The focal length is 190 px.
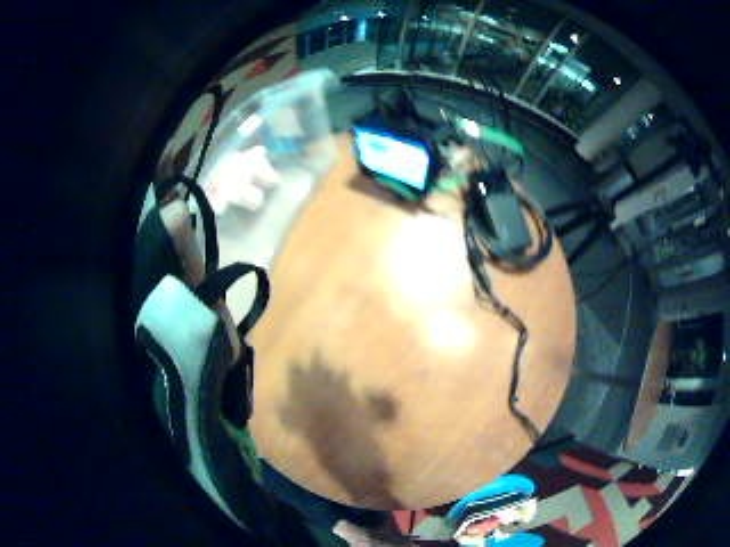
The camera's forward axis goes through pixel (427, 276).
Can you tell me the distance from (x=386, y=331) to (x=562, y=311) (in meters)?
0.293

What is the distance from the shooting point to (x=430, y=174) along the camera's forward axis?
0.778 ft

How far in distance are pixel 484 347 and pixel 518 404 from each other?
0.392ft

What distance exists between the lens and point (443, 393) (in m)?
0.219

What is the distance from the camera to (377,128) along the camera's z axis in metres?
0.184

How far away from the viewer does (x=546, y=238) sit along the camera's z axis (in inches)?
11.04

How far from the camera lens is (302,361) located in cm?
20.2

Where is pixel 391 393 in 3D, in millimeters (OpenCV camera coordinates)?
(-48, 154, 210)

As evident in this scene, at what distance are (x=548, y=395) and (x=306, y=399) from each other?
381 mm

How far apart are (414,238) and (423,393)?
0.711 ft

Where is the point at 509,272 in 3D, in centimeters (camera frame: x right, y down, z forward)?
(12.8, -0.5, 27.5)

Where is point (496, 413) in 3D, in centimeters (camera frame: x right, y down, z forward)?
(10.2, 20.6, 21.7)

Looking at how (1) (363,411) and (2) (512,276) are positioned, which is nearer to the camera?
(1) (363,411)

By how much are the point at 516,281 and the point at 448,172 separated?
220mm

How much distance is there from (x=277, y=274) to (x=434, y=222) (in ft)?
0.854

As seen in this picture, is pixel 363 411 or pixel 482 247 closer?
pixel 363 411

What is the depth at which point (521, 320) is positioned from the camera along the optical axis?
248 millimetres

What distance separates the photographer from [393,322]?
235 millimetres

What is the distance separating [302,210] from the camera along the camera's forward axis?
25.0 cm

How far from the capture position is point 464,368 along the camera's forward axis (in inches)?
9.11
